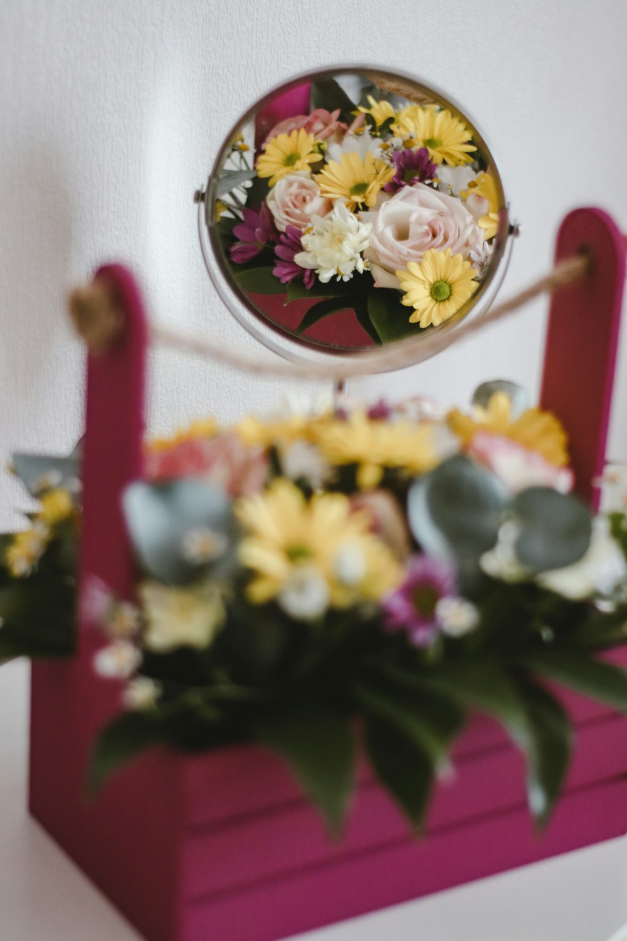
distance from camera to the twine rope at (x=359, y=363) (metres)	0.658
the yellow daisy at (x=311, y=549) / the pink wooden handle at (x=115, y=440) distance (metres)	0.097
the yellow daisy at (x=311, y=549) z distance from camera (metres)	0.578
